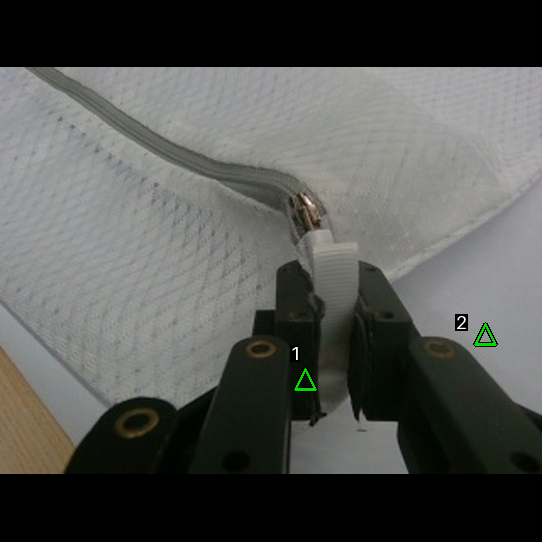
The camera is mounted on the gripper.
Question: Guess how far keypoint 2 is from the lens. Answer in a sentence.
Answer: The range from the camera to keypoint 2 is 13.7 cm.

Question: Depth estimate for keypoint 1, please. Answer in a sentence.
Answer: Keypoint 1 sits 7.5 cm from the camera.

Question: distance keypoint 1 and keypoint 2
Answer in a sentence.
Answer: From keypoint 1 to keypoint 2 it is 9.8 cm.

